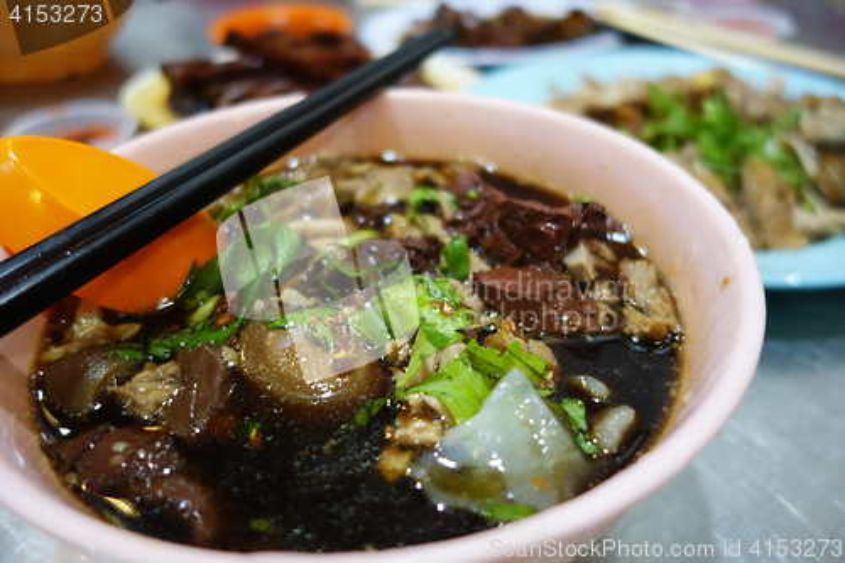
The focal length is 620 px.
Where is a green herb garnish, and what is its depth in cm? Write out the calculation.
Position in the image: (722, 136)
Edge pixels: (649, 110), (800, 163)
Apparent size = sqrt((800 - 649)^2 + (163 - 110)^2) = 160 px
Real size ≈ 6.5 cm
Distance = focal length * real size / apparent size = 620 * 6.5 / 160 = 25.2 cm
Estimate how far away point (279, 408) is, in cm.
13.2
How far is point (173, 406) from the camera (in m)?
0.129
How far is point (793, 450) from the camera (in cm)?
16.5
